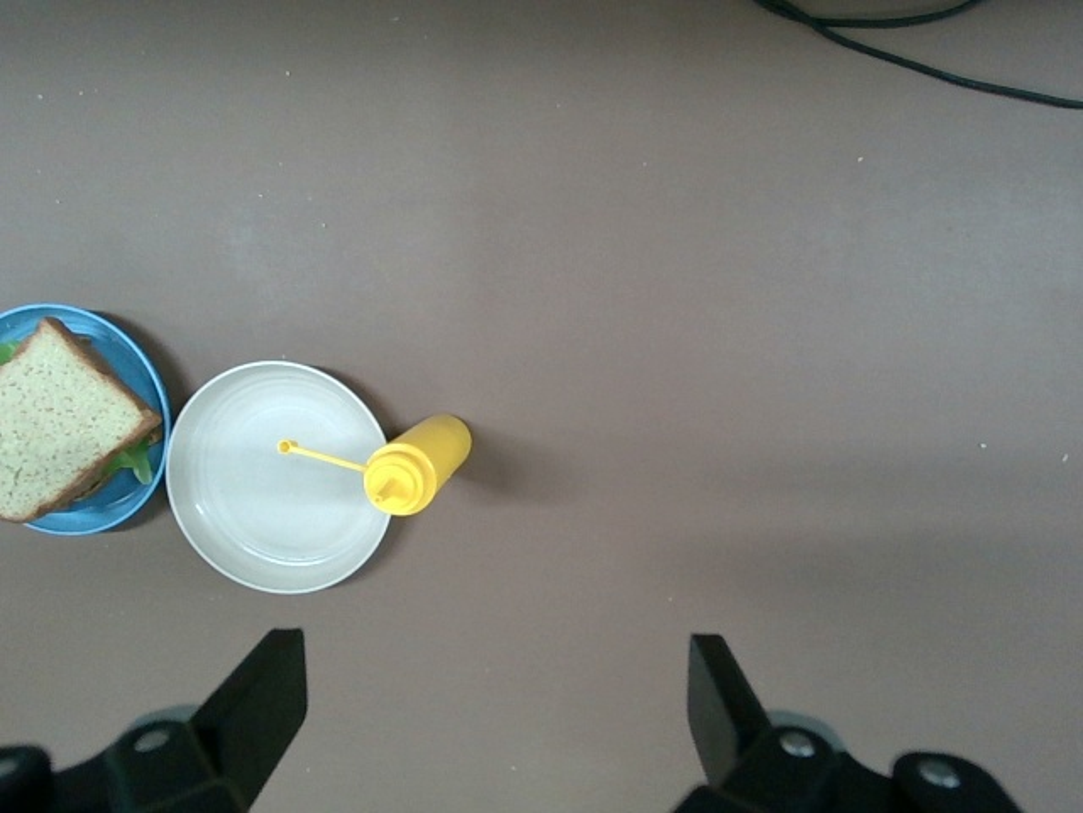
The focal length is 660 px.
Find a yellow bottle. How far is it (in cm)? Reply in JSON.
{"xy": [408, 470], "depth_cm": 40.6}
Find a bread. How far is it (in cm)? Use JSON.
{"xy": [70, 414], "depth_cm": 52.3}
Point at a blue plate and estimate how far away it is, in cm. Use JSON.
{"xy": [122, 495], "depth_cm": 57.2}
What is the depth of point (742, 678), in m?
0.126
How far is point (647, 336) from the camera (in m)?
0.529
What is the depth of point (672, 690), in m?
0.569
